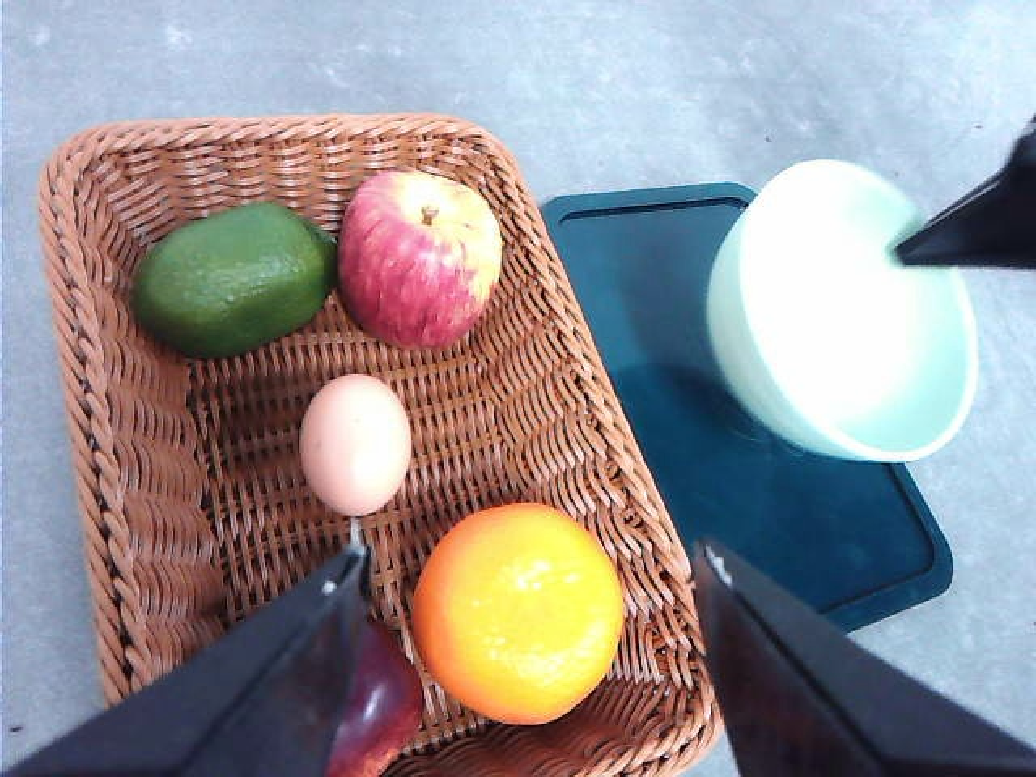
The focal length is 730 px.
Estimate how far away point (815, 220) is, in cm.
35.9
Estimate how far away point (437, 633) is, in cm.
25.5
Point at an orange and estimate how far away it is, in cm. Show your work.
Position in the image: (520, 594)
Edge pixels: (434, 549), (603, 675)
Span in pixels = √((603 − 434)² + (675 − 549)²) = 211 px
Actual span ≈ 7.4 cm
Distance from the camera = focal length × actual span ÷ span in pixels = 730 × 7.4 ÷ 211 = 25.6 cm
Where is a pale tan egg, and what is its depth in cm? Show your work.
Position in the image: (353, 441)
Edge pixels: (355, 374), (355, 515)
Span in pixels = 515 − 374 = 141 px
Actual span ≈ 5.7 cm
Distance from the camera = focal length × actual span ÷ span in pixels = 730 × 5.7 ÷ 141 = 29.5 cm
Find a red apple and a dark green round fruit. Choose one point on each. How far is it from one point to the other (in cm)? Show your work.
Red apple: at (418, 243), depth ≈ 29.6 cm
Dark green round fruit: at (243, 274), depth ≈ 28.8 cm
Gap across the image ≈ 6.8 cm
Depth gap = 29.6 − 28.8 = 0.8 cm
Total distance = √(gap across the image² + depth gap²) = √(6.8² + 0.8²) = 6.8 cm
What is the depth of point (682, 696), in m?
0.27
